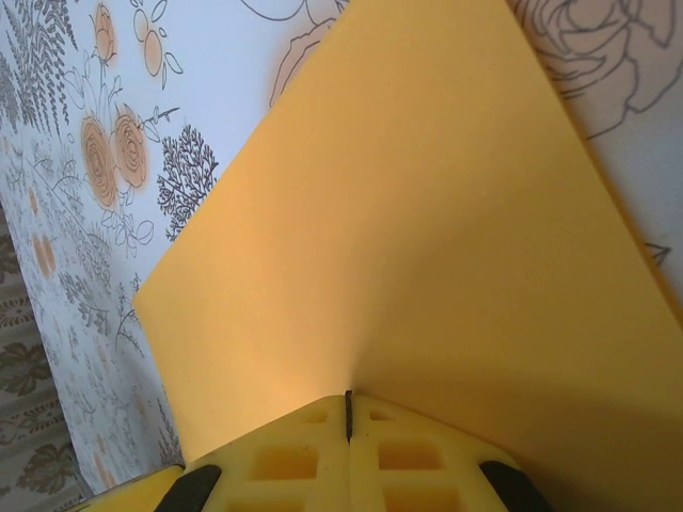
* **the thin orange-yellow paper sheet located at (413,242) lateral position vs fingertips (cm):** 1.1 to the right
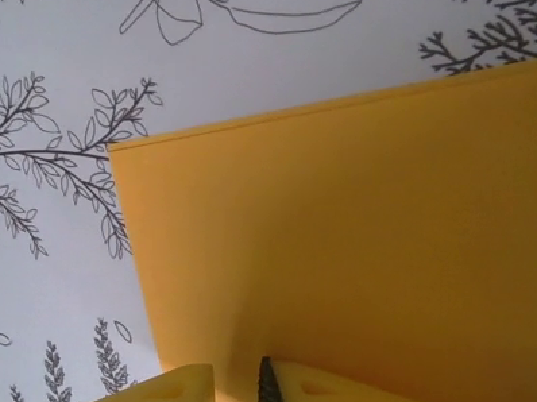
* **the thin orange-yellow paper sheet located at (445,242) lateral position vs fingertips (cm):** 2.9 to the right
